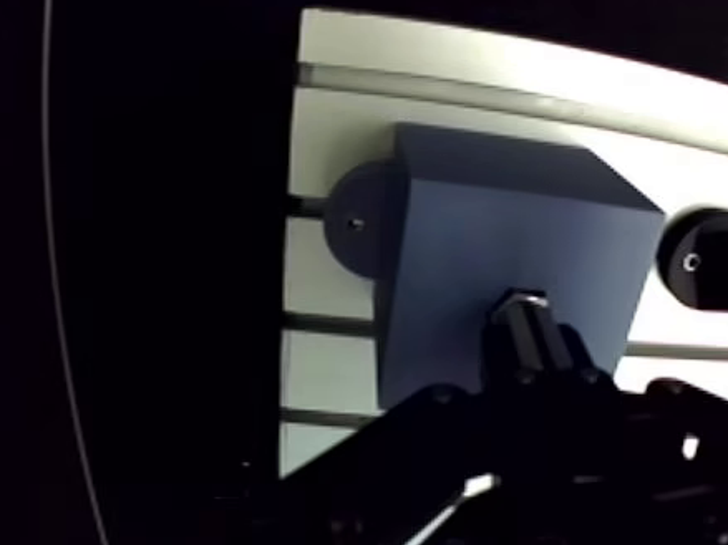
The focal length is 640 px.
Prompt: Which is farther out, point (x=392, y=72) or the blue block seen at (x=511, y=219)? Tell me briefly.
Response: For point (x=392, y=72) versus the blue block seen at (x=511, y=219), the deeper object is point (x=392, y=72).

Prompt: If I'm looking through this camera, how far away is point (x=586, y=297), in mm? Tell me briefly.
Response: Point (x=586, y=297) appears at a camera distance of 179mm.

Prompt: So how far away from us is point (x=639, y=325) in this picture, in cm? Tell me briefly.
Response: The range from the camera to point (x=639, y=325) is 26.4cm.

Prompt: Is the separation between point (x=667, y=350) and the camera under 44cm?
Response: Yes

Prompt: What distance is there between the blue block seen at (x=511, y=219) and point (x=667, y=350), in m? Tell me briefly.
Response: The straight-line distance between the blue block seen at (x=511, y=219) and point (x=667, y=350) is 0.157m.

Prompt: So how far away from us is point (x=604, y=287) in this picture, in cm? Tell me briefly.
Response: The camera sees point (x=604, y=287) at a depth of 17.7cm.

